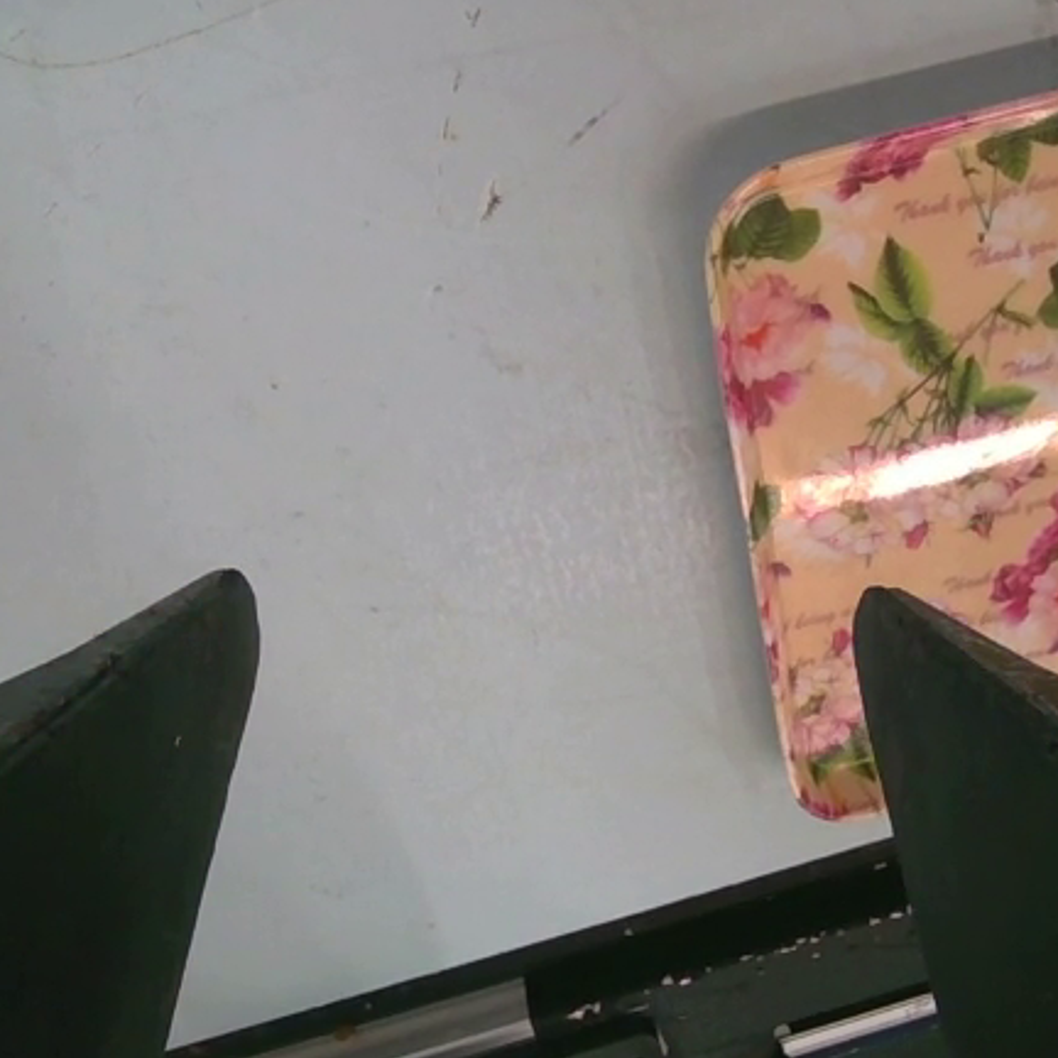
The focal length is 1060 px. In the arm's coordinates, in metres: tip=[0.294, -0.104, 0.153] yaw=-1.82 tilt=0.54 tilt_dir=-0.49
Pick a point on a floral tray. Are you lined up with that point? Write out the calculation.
Floral tray: pixel (1042, 282)
Spot straight below the gripper: (477, 358)
Error right in the image ~ 0.159 m
Error up in the image ~ 0.017 m
Image right, in the arm's axes = (cos(yaw), sin(yaw)) = (cos(-1.82), sin(-1.82)) = (-0.247, -0.969)
Image up, in the arm's axes = (-sin(yaw), cos(yaw)) = (0.969, -0.247)
Move = error right * image right + error up * image up = 0.159 * (-0.247, -0.969) + 0.017 * (0.969, -0.247) = (-0.023, -0.158) m
New position = tip + move = (0.294, -0.104) + (-0.023, -0.158) = (0.271, -0.262) m
Distance to move = sqrt((-0.023)**2 + (-0.158)**2) = 0.160 m
Lined up (within 0.02 m)? 0.160 >= 0.02, so no
